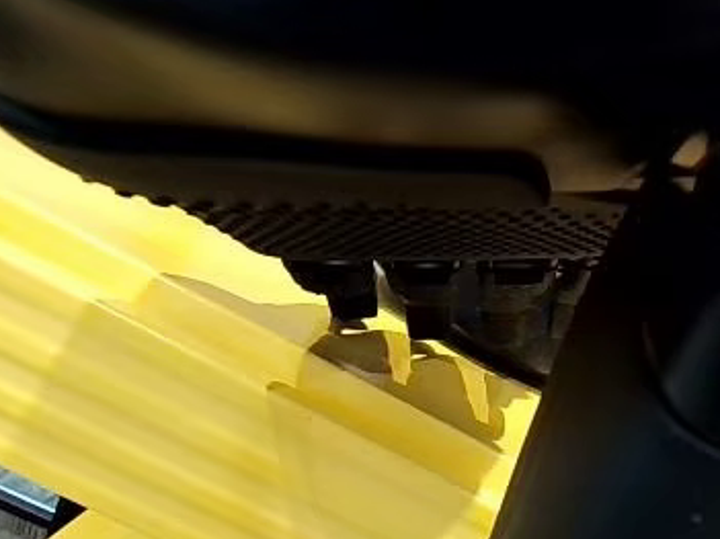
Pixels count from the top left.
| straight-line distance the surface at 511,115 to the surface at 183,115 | 1.1in |
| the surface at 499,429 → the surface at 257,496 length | 1.9in |
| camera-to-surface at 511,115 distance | 2.1in |
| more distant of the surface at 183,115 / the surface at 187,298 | The surface at 187,298 |
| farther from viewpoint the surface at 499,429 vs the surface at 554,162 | The surface at 499,429 |
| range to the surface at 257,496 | 4.6in |
